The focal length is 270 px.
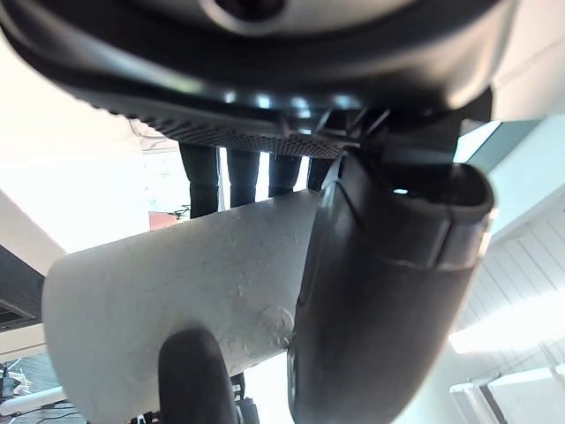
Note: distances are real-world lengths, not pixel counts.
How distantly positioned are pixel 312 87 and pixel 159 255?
2.70 inches

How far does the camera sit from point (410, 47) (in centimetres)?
4.1

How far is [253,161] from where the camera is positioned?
0.393 feet

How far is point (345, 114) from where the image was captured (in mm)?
53

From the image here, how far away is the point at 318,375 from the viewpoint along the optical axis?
0.068 m

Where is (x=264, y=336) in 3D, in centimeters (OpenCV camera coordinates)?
(-0.9, 3.5, 8.2)

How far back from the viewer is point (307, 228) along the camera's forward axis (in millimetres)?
95

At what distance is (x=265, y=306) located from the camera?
8.4cm

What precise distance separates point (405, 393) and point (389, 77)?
0.231 feet

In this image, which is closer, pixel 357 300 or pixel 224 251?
pixel 357 300

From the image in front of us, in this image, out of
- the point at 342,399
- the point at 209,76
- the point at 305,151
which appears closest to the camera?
the point at 209,76

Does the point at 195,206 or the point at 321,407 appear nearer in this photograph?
the point at 321,407

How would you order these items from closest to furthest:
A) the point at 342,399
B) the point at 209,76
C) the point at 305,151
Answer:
1. the point at 209,76
2. the point at 342,399
3. the point at 305,151

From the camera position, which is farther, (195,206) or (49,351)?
(195,206)

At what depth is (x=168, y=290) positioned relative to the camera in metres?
0.081

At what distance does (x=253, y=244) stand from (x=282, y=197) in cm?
2.4

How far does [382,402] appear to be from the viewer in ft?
0.220

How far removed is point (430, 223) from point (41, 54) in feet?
0.232

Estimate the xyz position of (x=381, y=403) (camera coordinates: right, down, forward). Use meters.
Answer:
(0.022, 0.046, 0.067)

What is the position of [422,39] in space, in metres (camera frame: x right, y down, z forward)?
(0.019, -0.027, 0.041)

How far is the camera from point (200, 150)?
0.367 ft

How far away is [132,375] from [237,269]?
0.041 metres
